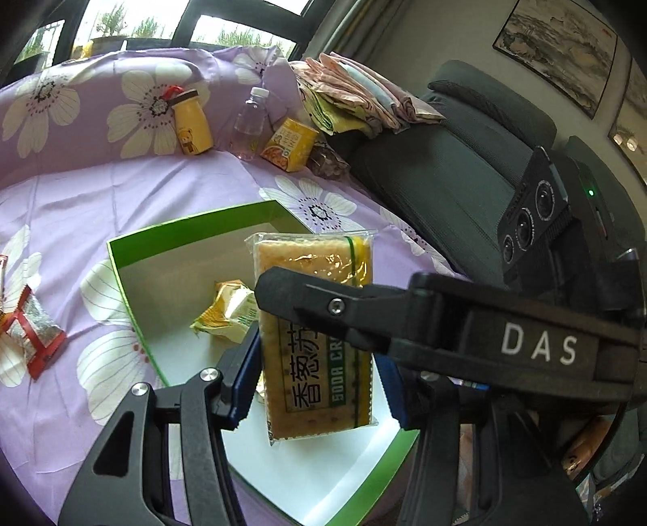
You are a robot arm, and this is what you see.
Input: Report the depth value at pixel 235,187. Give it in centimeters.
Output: It's roughly 39.2 cm from the lens.
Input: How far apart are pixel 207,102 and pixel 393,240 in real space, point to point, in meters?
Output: Roughly 0.511 m.
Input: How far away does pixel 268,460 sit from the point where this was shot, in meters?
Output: I'd estimate 0.151 m.
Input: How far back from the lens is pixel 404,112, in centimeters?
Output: 59.3 cm from the camera.
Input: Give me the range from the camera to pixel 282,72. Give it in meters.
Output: I'd say 0.455 m.
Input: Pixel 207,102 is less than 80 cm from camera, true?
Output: Yep
